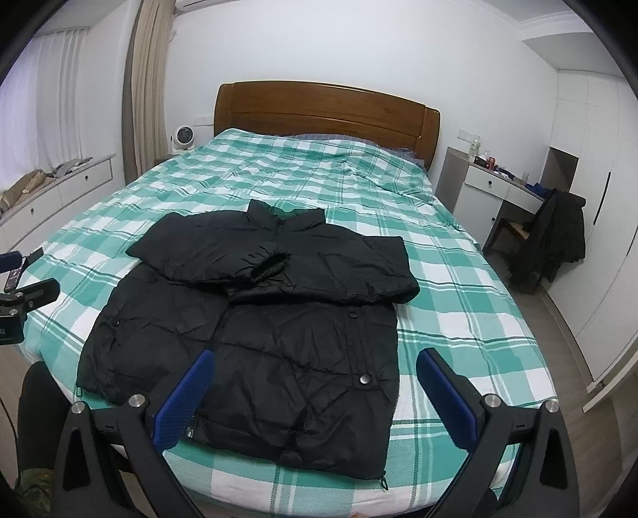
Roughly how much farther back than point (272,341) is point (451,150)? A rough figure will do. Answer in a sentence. My estimate is 1445 millimetres.
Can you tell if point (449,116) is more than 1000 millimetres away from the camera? yes
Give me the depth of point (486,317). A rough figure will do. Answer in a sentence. Its depth is about 475 millimetres.
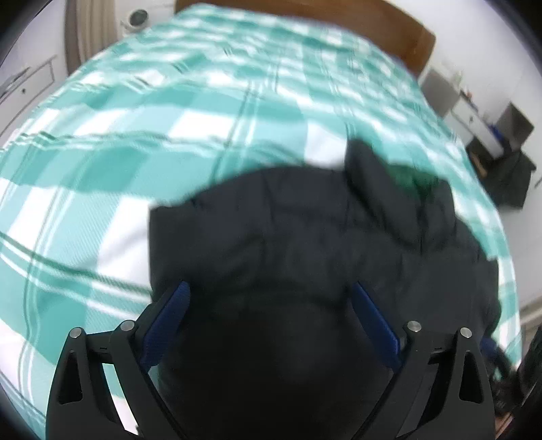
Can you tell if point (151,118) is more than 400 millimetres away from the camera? no
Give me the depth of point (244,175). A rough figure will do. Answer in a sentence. Its depth is about 162 millimetres.
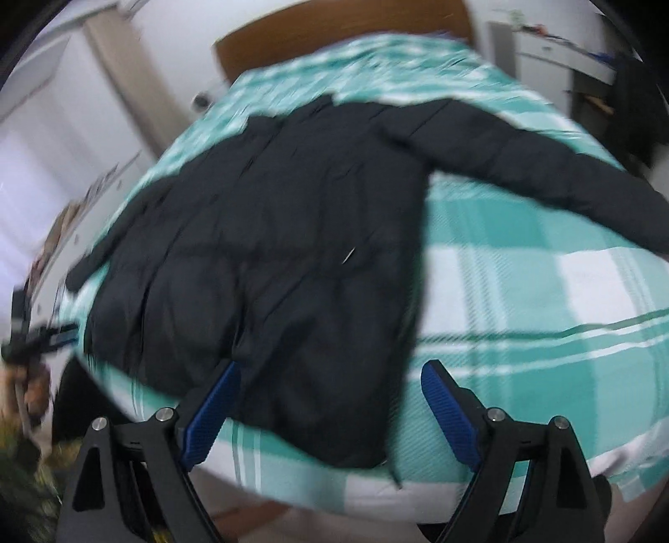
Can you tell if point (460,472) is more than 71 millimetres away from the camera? yes
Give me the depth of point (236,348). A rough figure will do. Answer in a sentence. Its depth is about 166 millimetres.
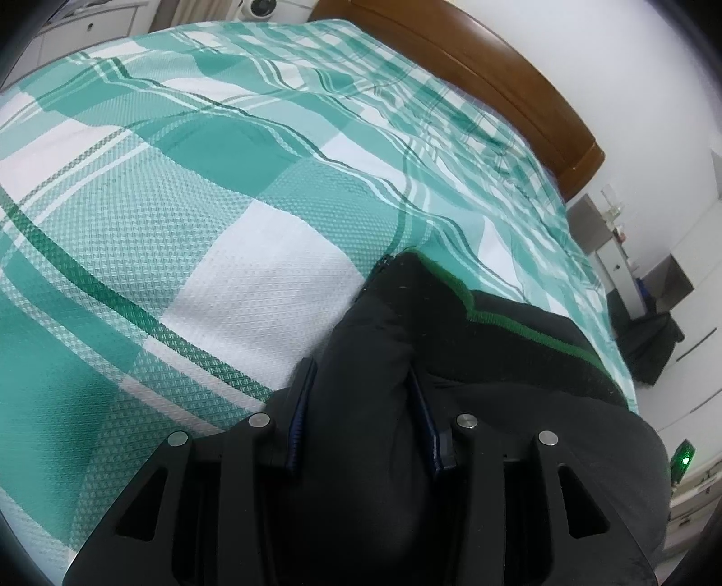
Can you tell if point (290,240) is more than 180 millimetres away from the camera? no
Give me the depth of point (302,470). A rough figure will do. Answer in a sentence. Its depth is about 66 millimetres.
